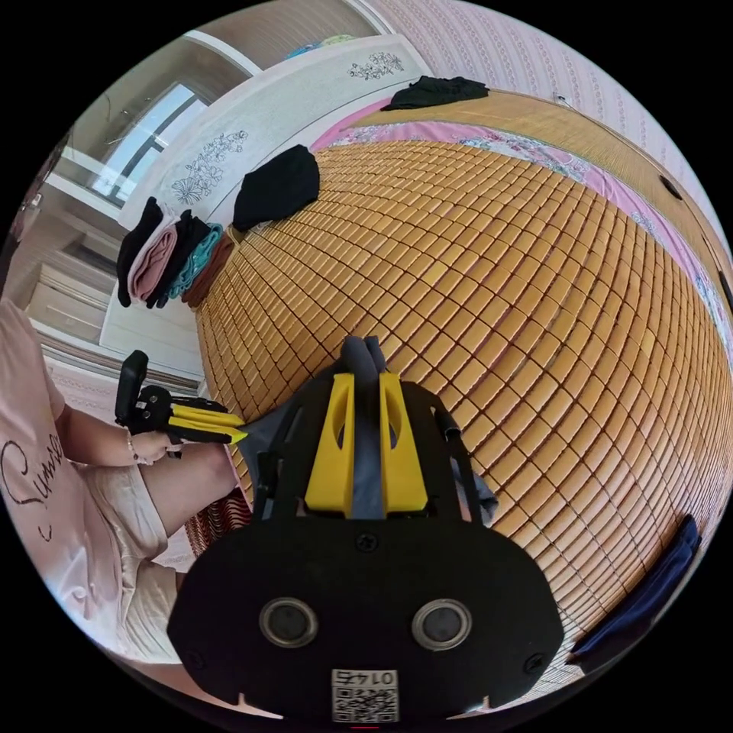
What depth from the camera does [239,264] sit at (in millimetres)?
579

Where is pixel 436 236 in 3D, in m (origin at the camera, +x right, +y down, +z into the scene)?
(0.119, -0.227, 0.298)

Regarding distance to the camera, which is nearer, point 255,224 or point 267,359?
point 267,359

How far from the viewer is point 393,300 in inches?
11.93

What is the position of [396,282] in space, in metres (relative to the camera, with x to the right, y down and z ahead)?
(0.050, -0.140, 0.309)

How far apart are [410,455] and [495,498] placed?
7.45 inches

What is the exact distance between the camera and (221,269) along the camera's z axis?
2.076 ft

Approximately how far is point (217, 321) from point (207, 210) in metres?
0.852

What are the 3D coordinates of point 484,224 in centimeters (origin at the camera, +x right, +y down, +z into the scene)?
(19.6, -24.4, 26.6)

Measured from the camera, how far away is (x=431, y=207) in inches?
12.51

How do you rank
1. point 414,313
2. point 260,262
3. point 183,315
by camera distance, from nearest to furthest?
point 414,313
point 260,262
point 183,315

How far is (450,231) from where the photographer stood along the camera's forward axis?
0.290 m

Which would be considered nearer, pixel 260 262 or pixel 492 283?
pixel 492 283

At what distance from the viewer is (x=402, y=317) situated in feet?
0.960

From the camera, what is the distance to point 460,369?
0.243 metres

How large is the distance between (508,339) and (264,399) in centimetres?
39.2

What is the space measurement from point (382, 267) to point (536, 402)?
29.6 cm

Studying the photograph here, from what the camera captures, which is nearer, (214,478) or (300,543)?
(300,543)

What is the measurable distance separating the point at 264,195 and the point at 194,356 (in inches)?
66.85

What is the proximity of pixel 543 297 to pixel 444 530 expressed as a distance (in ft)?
0.994

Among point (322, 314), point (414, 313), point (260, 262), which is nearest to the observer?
point (414, 313)

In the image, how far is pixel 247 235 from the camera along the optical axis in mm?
637

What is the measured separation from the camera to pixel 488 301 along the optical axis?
9.60 inches
